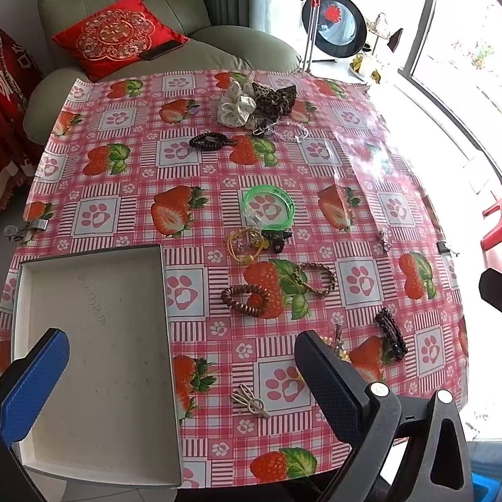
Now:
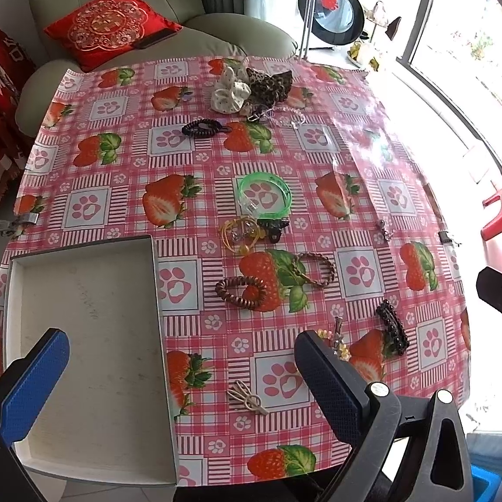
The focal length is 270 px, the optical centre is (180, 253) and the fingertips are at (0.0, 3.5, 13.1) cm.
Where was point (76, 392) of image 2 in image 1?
[82, 395]
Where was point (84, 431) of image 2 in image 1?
[89, 433]
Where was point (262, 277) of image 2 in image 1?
[265, 285]
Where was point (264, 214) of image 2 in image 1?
[269, 225]
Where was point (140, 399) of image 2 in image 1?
[146, 402]
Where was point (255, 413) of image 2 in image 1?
[258, 417]
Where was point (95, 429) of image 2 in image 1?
[101, 432]
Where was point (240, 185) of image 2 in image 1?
[246, 197]
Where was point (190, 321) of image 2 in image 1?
[196, 327]
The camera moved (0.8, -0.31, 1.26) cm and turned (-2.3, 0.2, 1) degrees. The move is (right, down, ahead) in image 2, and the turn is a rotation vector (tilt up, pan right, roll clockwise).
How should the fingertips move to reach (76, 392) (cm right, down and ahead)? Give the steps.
Match in image 1: (82, 395)
Lens distortion: too large to triangulate
Estimated depth ≈ 27.9 cm
Right of the camera ≈ -12.6 cm
Down from the camera ≈ 16.8 cm
Offset = (right, down, depth) - fingertips = (-12.6, 16.8, 27.9) - (0.0, 3.5, 13.1) = (-12.6, 13.3, 14.8) cm
Between the fingers? no
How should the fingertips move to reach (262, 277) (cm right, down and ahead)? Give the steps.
Match in image 1: (265, 285)
Lens distortion: small
Corrected for the turn = (265, 285) rotated by (2.3, -0.2, -1) degrees = (264, 273)
Disparity in y = 273 - 277 = -4 px, too small to triangulate
Estimated depth ≈ 31.9 cm
Right of the camera ≈ 10.0 cm
Down from the camera ≈ 2.9 cm
Offset = (right, down, depth) - fingertips = (10.0, 2.9, 31.9) - (0.0, 3.5, 13.1) = (10.0, -0.6, 18.8) cm
Between the fingers? no
